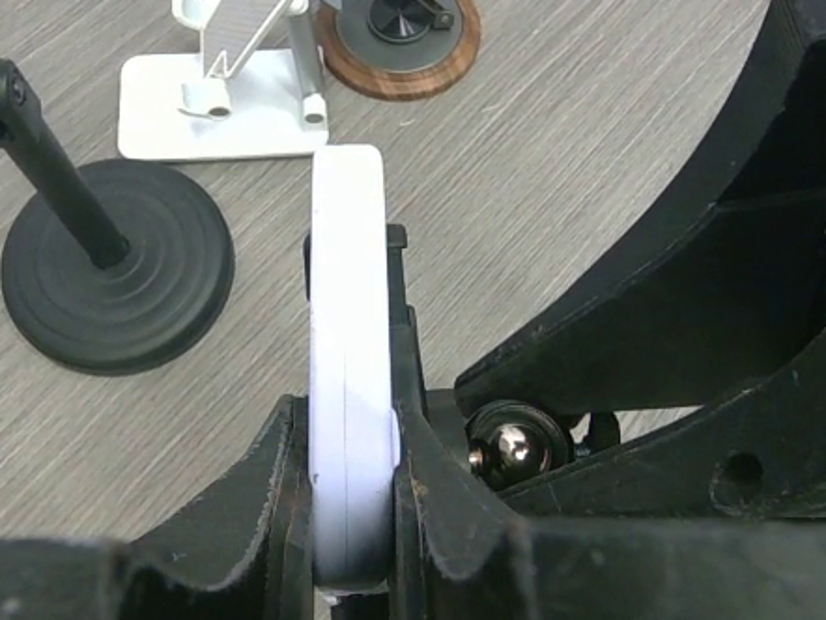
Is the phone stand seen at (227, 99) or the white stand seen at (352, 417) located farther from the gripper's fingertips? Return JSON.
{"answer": "phone stand"}
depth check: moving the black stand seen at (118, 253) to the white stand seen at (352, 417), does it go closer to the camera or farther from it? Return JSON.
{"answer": "closer"}
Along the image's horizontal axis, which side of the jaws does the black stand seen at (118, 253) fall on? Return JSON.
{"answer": "left"}
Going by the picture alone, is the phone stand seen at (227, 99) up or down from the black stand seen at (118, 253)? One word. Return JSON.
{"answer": "up"}
